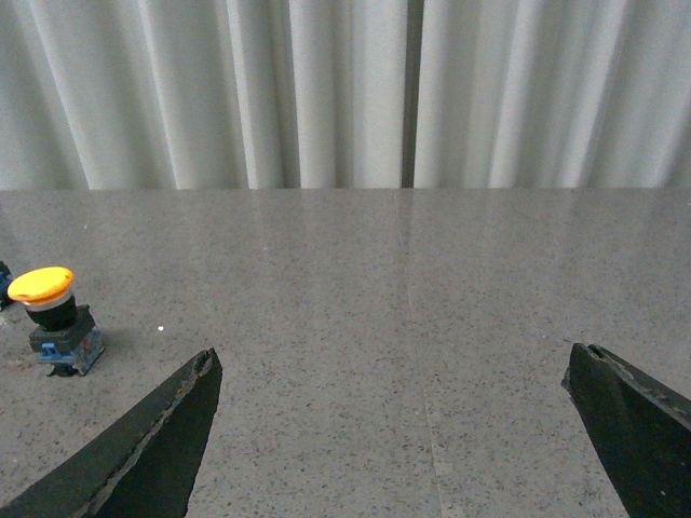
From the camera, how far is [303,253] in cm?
49.5

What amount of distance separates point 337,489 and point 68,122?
2.263ft

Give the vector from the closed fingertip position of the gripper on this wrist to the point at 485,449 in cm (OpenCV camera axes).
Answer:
(8.0, 9.4, 16.8)

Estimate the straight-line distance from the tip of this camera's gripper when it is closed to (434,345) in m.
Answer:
0.27

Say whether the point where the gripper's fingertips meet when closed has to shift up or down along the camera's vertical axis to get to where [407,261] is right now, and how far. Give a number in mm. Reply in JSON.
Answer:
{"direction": "up", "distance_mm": 25}

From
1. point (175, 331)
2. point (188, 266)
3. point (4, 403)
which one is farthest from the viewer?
point (188, 266)

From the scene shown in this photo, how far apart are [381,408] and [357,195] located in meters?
0.41

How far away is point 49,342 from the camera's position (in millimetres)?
308

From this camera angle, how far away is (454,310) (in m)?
0.40

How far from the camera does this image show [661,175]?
667 mm

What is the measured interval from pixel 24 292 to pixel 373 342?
0.25m

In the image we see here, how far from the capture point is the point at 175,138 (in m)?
0.66

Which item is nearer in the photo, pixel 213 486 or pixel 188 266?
pixel 213 486

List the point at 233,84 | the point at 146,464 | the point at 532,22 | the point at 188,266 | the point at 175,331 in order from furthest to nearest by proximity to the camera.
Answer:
the point at 233,84 → the point at 532,22 → the point at 188,266 → the point at 175,331 → the point at 146,464

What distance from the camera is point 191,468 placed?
8.6 centimetres

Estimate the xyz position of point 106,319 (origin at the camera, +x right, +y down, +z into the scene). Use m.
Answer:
(-0.219, 0.051, 0.390)

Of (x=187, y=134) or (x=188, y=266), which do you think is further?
(x=187, y=134)

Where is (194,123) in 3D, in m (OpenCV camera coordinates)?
(-0.234, -0.218, 0.663)

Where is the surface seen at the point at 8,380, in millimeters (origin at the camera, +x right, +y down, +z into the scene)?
(-258, 89, 325)

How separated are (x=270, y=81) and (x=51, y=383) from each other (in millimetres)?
493

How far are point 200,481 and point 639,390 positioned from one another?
0.25 m

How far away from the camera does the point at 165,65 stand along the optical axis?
603 millimetres

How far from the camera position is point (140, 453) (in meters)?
0.07

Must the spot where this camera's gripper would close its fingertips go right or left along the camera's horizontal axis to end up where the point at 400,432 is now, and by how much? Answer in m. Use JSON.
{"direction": "right", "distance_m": 0.028}

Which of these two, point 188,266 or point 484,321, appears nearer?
point 484,321

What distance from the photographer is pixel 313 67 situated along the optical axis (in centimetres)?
60.9

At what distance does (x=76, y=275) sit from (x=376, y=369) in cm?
34.5
